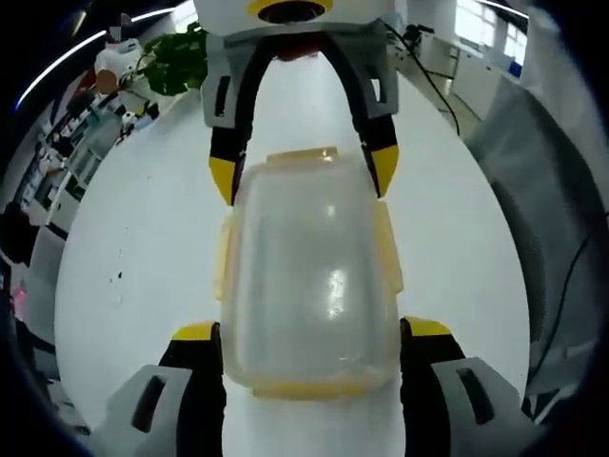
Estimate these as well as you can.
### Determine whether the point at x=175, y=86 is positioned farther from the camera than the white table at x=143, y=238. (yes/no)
Yes

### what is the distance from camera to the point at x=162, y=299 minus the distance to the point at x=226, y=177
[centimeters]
Approx. 5.5 centimetres

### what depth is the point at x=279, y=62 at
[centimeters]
Approx. 53.9 centimetres

